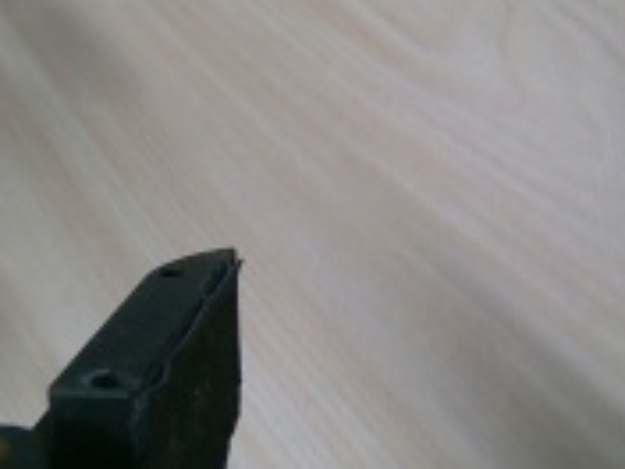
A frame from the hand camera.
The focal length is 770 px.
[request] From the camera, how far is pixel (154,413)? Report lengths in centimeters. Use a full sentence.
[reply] The camera sees pixel (154,413) at a depth of 7.1cm.
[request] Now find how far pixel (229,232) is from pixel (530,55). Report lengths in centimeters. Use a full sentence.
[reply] From pixel (530,55) to pixel (229,232) it is 8.8cm.
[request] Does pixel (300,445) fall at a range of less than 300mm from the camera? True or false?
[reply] true
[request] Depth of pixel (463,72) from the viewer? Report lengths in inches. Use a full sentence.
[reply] From the viewpoint of this photo, pixel (463,72) is 7.6in away.
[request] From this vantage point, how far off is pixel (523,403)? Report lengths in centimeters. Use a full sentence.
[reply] The depth of pixel (523,403) is 15.4cm.
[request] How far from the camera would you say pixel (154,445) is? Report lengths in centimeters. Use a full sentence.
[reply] The z-distance from the camera to pixel (154,445) is 7.1cm.
